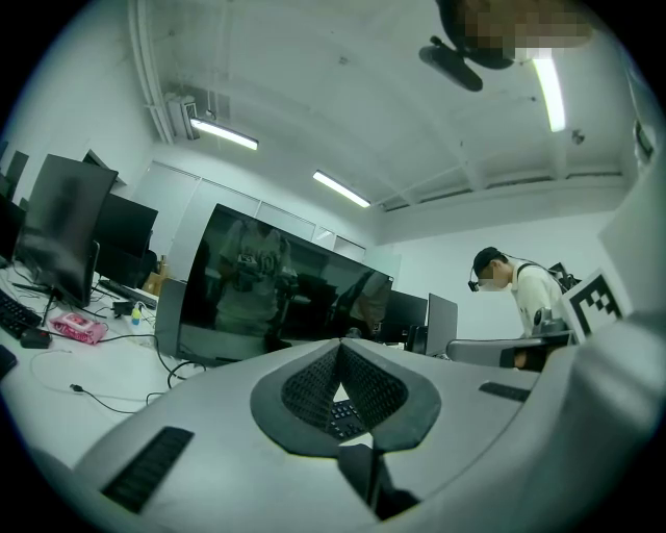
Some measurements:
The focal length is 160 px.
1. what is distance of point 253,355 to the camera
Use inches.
Roughly 12.7 in from the viewpoint.
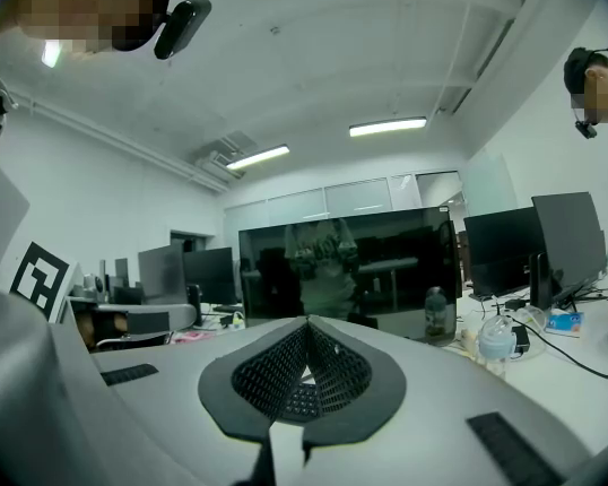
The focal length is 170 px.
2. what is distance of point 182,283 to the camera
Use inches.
Roughly 25.0 in from the viewpoint.
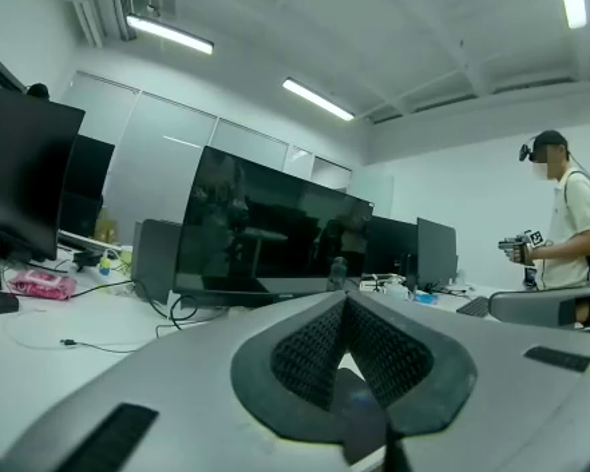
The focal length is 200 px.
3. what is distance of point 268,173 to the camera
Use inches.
Roughly 21.0 in from the viewpoint.
